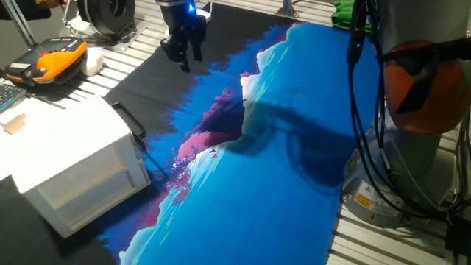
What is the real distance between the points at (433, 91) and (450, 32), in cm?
8.0
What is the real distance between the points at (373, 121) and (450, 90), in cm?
25.3
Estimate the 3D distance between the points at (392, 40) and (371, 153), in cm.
27.0
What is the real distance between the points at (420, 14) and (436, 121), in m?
0.152
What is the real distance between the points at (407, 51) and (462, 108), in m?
0.110
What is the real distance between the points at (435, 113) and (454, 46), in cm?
9.4
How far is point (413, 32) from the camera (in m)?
0.465
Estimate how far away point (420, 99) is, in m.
0.483
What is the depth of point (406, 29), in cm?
47.0
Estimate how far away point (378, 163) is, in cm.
67.7
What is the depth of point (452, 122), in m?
0.481
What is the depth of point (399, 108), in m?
0.511
